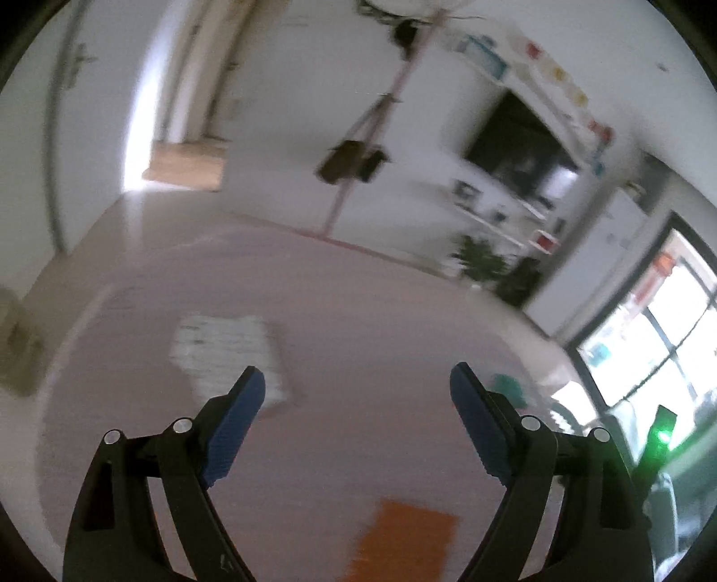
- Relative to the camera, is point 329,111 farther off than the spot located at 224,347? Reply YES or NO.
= YES
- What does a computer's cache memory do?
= It keeps frequently used data close to the processor so that it can be reached quickly.
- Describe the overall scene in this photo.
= A wide-angle, slightly blurry view shows a bright room with pale walls, seen past two dark gripper fingers in the foreground. A large pinkish-grey surface fills the middle, with a whitish flat item and an orange-brown flat item on it. Behind it are a wall-mounted screen, shelves, a leafy plant and colourful bunting, with a door on the left and a bright window on the right.
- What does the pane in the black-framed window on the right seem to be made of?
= It seems to be made of clear glass.
